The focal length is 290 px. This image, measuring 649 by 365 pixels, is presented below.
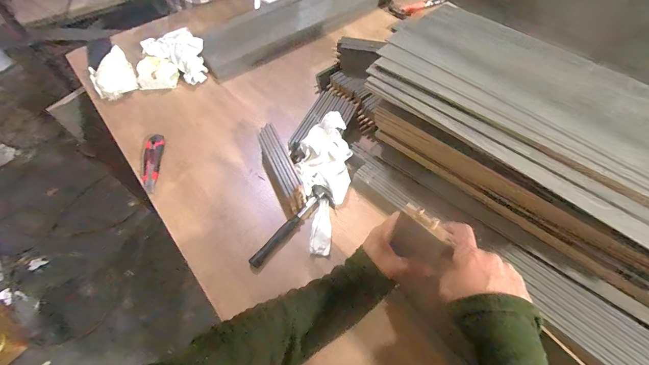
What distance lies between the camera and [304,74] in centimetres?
93.4

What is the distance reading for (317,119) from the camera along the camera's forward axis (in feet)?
2.41

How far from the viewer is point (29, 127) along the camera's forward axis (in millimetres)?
1812

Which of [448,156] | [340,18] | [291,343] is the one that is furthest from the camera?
[340,18]

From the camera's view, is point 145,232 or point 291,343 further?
point 145,232

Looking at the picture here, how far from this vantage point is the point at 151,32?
1105mm

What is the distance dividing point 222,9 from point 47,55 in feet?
4.19

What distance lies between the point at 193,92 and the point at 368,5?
73.9 cm

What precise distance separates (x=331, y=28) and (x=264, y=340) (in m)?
1.01

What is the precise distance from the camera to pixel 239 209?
2.192ft

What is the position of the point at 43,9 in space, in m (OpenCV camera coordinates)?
(-1.347, -0.828, 1.406)

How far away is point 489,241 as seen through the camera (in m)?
0.67

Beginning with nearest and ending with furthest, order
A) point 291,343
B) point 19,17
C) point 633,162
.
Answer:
point 291,343, point 633,162, point 19,17

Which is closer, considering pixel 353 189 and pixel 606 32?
pixel 353 189

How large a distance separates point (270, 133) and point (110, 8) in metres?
1.85

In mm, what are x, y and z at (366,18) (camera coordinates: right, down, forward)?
(157, -615, 1097)

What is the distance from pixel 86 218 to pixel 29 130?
31.14 inches

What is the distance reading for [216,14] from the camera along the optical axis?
1174 mm

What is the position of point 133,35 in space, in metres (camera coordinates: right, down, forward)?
(-0.696, -0.536, 1.071)

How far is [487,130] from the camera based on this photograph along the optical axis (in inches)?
25.20

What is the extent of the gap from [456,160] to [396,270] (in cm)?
39.1

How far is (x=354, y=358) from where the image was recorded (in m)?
0.49

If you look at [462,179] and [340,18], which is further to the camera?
[340,18]
